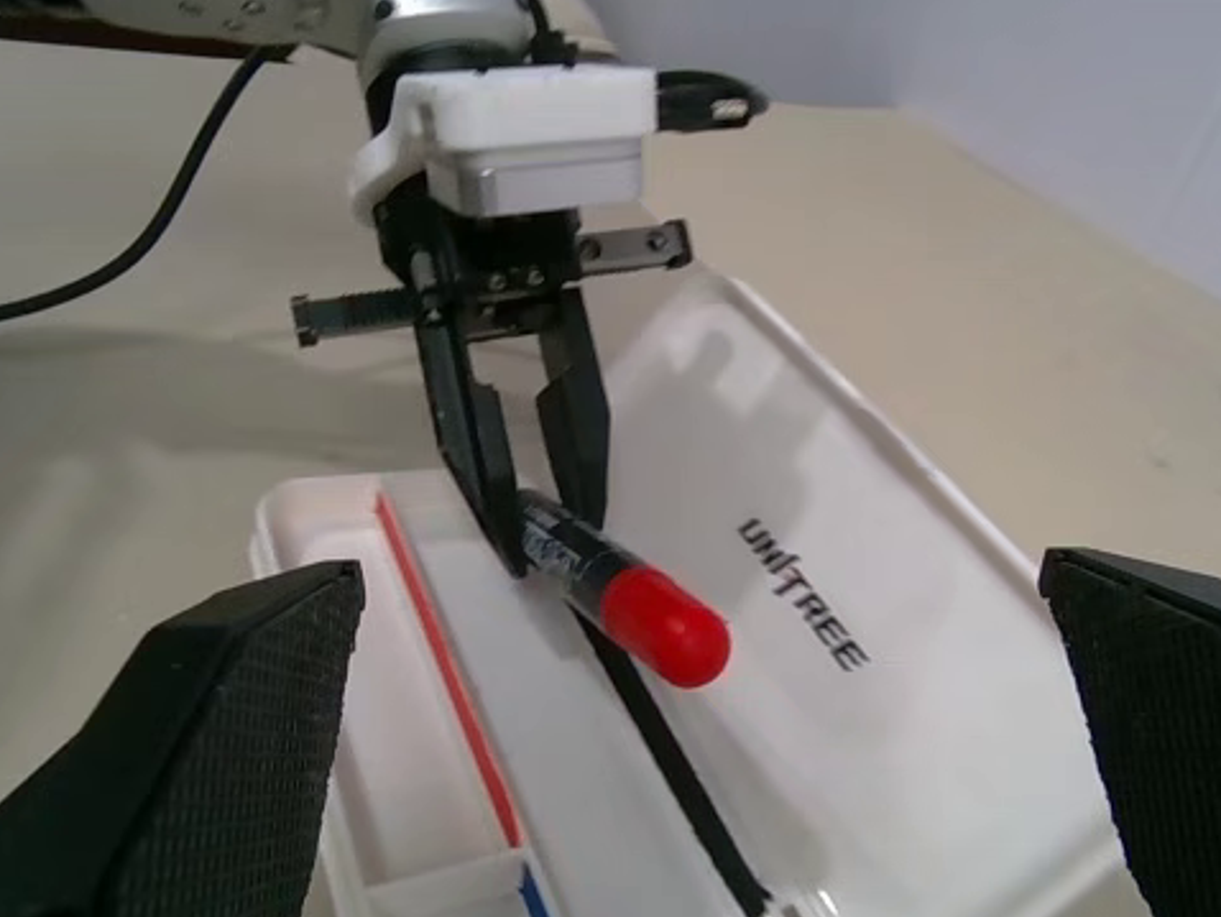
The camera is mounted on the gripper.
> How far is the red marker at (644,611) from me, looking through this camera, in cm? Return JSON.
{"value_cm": 21.7}
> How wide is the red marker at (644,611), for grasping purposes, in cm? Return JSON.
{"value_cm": 1.7}
